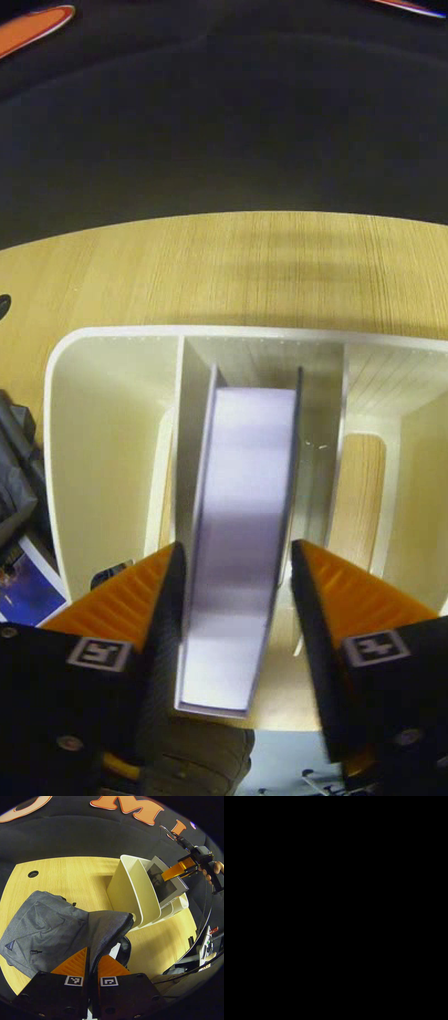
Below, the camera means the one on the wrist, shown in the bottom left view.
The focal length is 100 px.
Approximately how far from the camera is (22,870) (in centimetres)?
31.8

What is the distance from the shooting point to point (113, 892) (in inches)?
14.82

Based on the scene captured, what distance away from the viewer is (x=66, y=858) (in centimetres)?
45.1

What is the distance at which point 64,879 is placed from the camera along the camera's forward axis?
38.0 centimetres

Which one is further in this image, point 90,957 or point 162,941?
point 162,941

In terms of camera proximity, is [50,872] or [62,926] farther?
[50,872]

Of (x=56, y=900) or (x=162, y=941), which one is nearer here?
(x=56, y=900)

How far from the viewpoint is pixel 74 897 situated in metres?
0.357

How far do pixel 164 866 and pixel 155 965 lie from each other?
0.436 m

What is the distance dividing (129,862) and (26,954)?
47.8 centimetres

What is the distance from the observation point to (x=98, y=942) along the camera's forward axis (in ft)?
0.382

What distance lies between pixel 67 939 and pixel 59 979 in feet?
0.702

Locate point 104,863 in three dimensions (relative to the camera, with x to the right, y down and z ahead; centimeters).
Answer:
(-3.2, -29.2, 52.7)

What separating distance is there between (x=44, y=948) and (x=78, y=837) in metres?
0.559

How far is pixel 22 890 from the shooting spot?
27.9cm

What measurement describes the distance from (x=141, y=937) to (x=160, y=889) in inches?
8.62

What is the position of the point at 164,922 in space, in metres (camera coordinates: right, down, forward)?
(0.282, 0.081, 0.475)

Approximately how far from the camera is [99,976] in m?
0.073

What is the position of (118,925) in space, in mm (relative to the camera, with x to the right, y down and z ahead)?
(8, 25, 124)

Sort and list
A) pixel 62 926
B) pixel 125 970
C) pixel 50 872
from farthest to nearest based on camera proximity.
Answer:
pixel 50 872 → pixel 62 926 → pixel 125 970

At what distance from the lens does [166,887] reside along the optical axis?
0.283 metres

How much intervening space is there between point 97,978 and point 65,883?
1.326 feet

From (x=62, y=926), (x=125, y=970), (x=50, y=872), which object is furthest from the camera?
(x=50, y=872)
